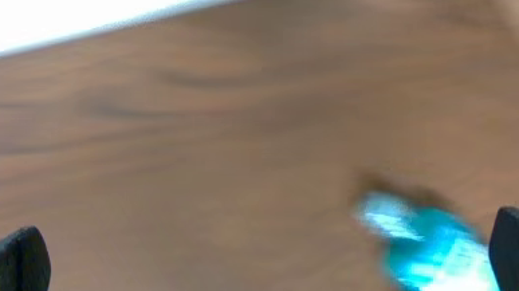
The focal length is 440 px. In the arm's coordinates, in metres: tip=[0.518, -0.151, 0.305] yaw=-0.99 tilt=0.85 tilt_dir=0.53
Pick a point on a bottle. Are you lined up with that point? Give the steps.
Bottle: pixel (436, 258)
Going straight down, the gripper lands at: (237, 281)
Gap right in the image ≈ 0.164 m
Gap up in the image ≈ 0.019 m
Image right, in the arm's axes = (cos(yaw), sin(yaw)) = (cos(-0.99), sin(-0.99)) = (0.549, -0.836)
Image up, in the arm's axes = (-sin(yaw), cos(yaw)) = (0.836, 0.549)
Move = gap right × image right + gap up × image up = 0.164 × (0.549, -0.836) + 0.019 × (0.836, 0.549) = (0.106, -0.127) m
Goal = tip + move = (0.518, -0.151) + (0.106, -0.127) = (0.624, -0.278) m
Distance to move = √(0.106² + (-0.127)²) = 0.165 m
Lined up (within 0.02 m)? 0.165 ≥ 0.02, so no
